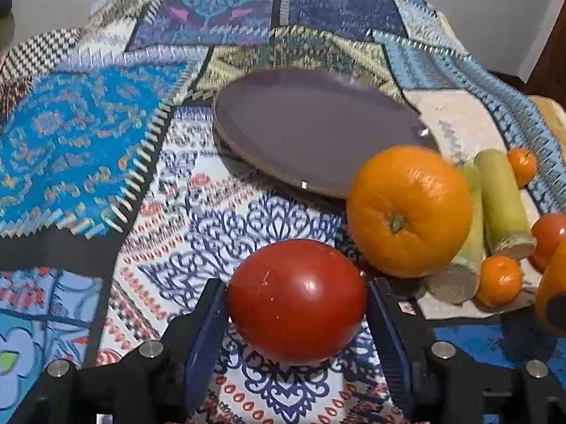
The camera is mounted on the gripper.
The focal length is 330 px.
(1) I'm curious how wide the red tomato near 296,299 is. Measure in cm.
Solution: around 4.6 cm
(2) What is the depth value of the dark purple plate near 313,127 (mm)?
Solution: around 280 mm
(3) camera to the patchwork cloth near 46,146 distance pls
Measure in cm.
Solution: around 21.6 cm
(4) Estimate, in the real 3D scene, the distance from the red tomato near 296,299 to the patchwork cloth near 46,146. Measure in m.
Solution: around 0.255 m
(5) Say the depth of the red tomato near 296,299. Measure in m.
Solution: around 0.098 m
